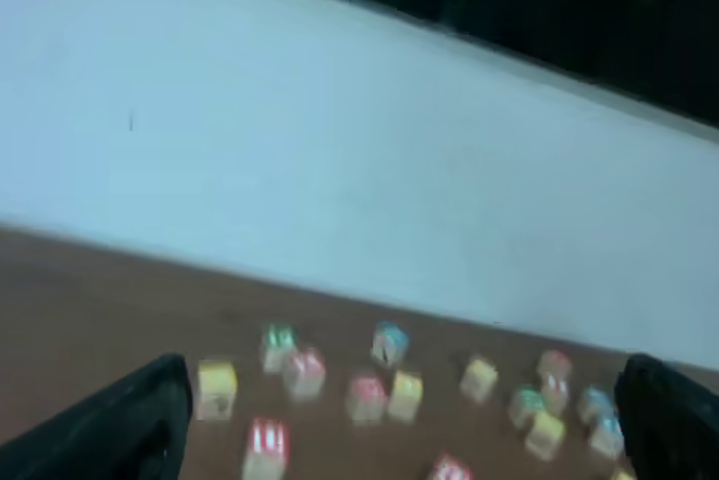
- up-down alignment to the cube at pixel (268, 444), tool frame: down by 10.3 inches
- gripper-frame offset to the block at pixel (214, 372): left by 6.6 inches, down by 9.9 inches, forward by 10.1 inches
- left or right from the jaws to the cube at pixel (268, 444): left
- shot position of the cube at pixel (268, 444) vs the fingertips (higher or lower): lower
